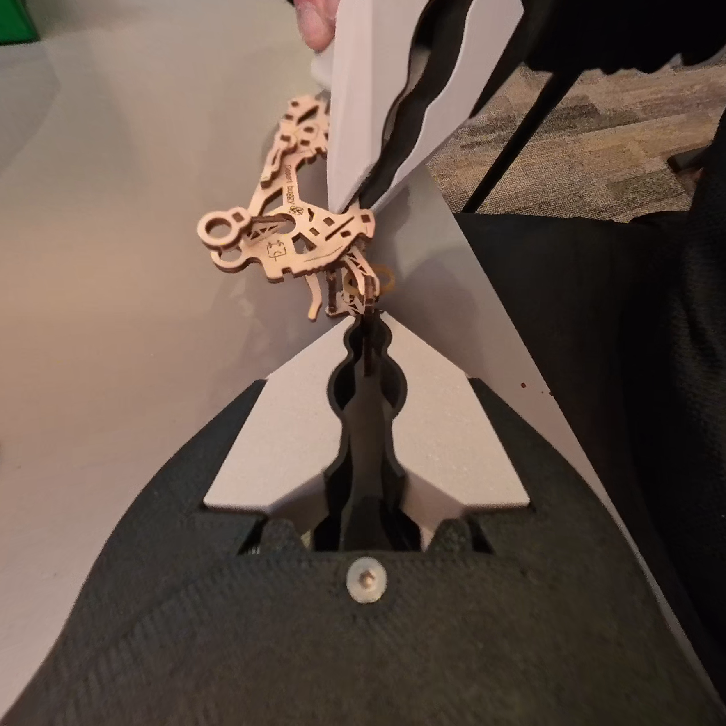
Say whether pixel (x=58, y=284) is located less than 20 centimetres from the camera that shot this. Yes or no?
Yes
In this picture, how far from the camera is pixel (x=428, y=370) (centimeters)? Round it.
Approx. 10 centimetres
What's the distance between pixel (x=131, y=439) and pixel (x=191, y=9) (centimeters)? Round it.
Approx. 26 centimetres
In this picture, how far from the camera is pixel (x=527, y=193) (centimeters)? Round it.
Approx. 117 centimetres
